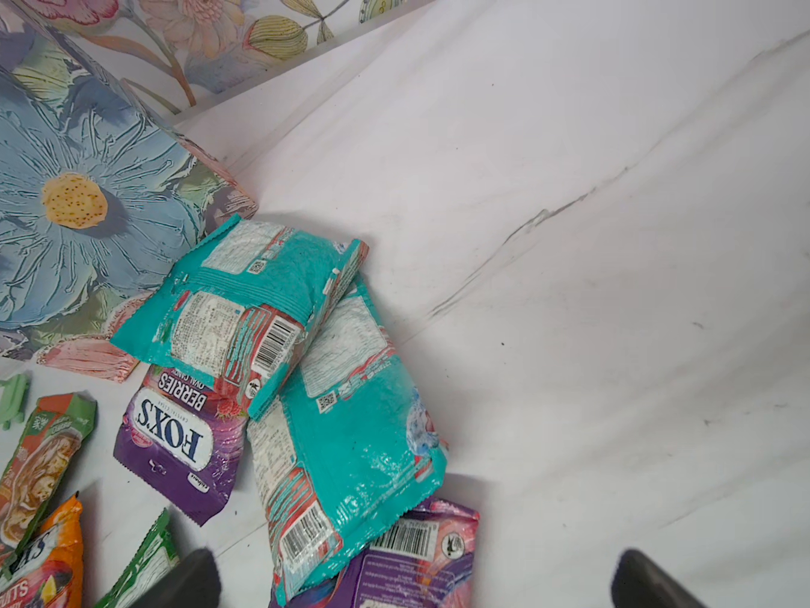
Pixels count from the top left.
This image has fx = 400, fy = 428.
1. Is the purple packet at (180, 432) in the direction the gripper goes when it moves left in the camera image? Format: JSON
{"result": "yes"}
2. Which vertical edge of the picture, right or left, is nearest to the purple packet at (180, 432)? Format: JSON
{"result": "left"}
